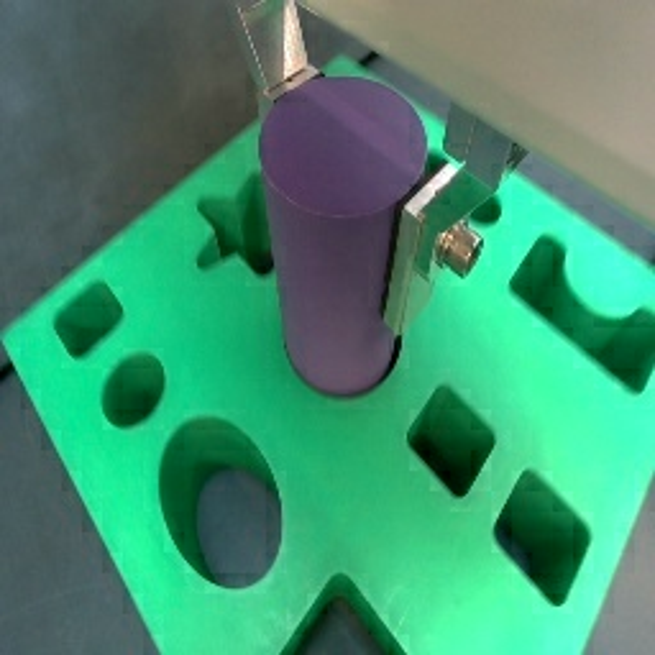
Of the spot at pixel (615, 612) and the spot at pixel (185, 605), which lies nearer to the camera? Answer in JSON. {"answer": "spot at pixel (185, 605)"}
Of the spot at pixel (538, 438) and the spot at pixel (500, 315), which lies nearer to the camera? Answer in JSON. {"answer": "spot at pixel (538, 438)"}
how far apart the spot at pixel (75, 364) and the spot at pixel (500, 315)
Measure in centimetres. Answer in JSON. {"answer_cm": 18.9}
